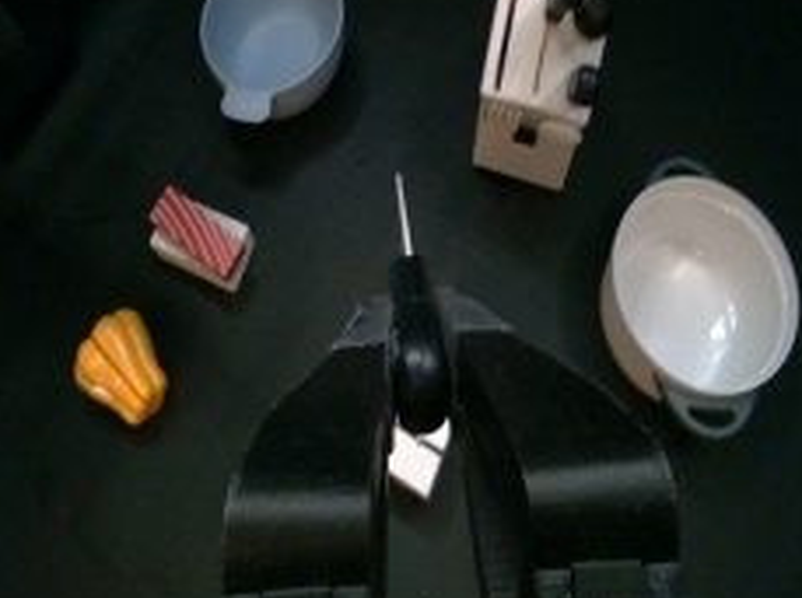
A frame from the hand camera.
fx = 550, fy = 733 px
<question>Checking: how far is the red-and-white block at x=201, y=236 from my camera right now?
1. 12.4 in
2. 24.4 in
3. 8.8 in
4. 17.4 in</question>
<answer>4.</answer>
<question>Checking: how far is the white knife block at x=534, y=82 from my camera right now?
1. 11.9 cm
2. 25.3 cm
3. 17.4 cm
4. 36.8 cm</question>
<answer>4.</answer>
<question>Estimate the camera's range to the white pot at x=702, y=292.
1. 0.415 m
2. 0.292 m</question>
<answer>1.</answer>
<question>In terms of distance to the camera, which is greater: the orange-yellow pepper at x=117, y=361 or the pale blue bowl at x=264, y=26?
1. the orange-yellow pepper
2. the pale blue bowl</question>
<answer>2.</answer>
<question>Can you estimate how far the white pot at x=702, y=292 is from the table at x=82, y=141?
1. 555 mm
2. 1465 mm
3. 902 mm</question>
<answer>1.</answer>
